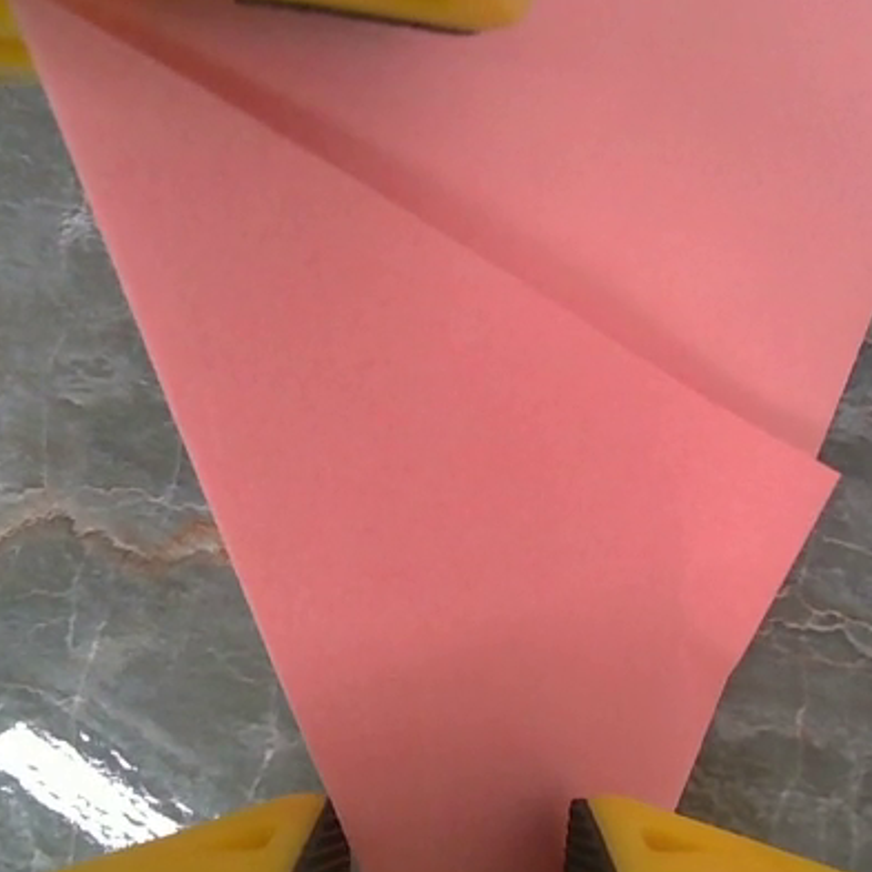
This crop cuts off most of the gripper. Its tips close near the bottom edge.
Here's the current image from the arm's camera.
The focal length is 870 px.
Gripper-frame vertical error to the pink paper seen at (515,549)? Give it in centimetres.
2.2 up
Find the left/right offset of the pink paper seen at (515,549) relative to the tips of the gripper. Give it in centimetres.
0.7 right
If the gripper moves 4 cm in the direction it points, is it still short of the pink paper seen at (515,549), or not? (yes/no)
no
